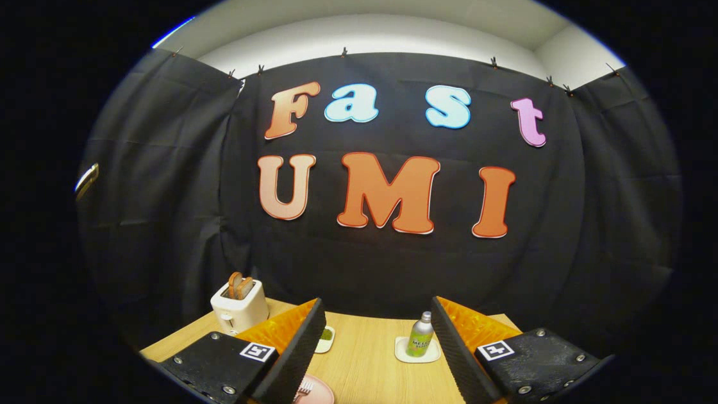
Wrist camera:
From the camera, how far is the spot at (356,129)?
31.8 inches
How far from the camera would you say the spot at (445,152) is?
28.5 inches
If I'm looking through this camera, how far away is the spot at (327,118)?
33.3 inches
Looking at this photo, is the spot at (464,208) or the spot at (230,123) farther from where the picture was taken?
the spot at (230,123)
